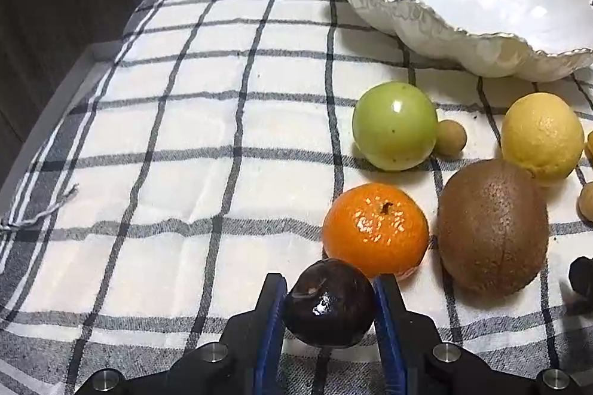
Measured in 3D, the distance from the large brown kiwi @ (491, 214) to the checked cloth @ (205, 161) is 6.2 inches.
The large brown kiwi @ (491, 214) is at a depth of 5.8 inches.
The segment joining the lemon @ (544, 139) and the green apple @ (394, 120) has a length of 3.4 inches.
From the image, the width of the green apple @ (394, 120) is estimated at 1.8 inches.
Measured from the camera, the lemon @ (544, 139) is 7.0 inches away.
